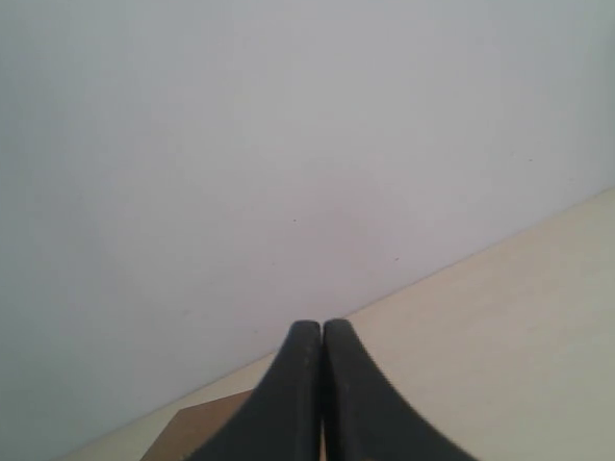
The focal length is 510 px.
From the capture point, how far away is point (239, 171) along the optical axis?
2.112 feet

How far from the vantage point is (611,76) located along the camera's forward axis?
22.68 inches

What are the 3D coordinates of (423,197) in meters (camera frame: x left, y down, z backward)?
(-0.148, -0.043, -0.652)

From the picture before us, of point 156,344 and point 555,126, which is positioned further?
point 156,344

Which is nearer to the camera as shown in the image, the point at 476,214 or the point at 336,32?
the point at 336,32

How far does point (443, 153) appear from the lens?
2.051 ft

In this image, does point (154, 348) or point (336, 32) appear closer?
point (336, 32)

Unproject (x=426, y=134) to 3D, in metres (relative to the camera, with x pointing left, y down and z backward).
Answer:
(-0.144, -0.116, -0.617)

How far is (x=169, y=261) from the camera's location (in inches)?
27.83

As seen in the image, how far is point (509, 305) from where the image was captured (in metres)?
0.551

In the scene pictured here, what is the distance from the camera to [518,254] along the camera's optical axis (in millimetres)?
628

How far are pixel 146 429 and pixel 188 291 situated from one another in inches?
10.52

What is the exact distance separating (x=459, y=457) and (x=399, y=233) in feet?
2.026

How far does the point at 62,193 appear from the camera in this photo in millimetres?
663

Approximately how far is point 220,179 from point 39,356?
408 mm

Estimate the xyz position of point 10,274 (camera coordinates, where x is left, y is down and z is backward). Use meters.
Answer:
(0.408, 0.060, -0.721)

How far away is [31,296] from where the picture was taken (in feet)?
2.416

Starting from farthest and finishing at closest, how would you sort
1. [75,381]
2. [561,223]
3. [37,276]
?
[75,381] → [37,276] → [561,223]

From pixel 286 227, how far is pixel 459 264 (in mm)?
239

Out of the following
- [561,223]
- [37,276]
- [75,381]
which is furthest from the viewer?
[75,381]

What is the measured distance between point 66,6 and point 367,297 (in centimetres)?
51.0

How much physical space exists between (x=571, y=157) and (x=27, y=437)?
36.16 inches

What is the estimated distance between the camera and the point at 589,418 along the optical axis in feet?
1.237
